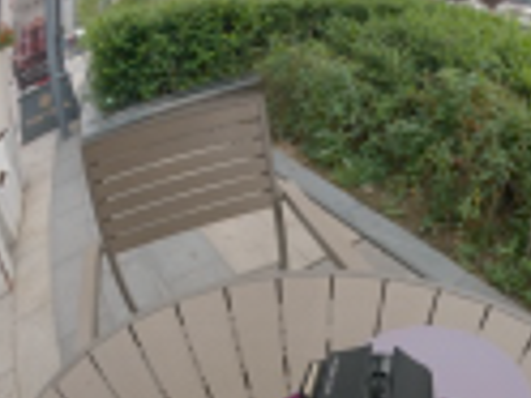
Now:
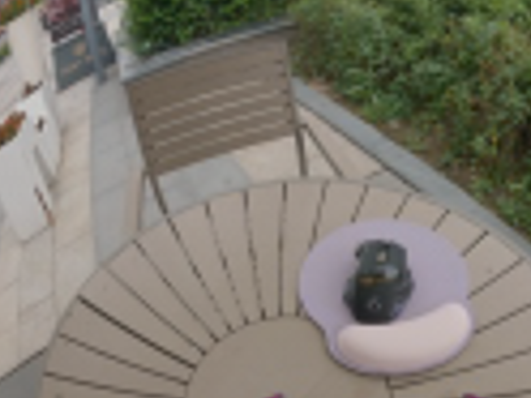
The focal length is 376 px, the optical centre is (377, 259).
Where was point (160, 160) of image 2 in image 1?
[119, 235]
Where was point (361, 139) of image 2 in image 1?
[335, 206]
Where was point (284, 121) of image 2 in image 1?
[261, 192]
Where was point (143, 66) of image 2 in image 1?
[106, 122]
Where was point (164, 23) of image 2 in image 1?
[128, 77]
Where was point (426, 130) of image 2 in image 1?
[402, 194]
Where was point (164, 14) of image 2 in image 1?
[129, 67]
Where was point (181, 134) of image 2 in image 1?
[143, 205]
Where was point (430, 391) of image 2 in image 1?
out of view
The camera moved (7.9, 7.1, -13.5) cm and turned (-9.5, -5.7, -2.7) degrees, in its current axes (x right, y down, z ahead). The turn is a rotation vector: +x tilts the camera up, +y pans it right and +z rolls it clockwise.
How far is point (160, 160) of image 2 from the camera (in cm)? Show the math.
Match in image 1: (119, 235)
Lens distortion: too large to triangulate
Depth by eye ≈ 91.3 cm
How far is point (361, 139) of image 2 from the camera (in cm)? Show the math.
Match in image 1: (335, 206)
Lens distortion: too large to triangulate
Depth by eye ≈ 206.4 cm
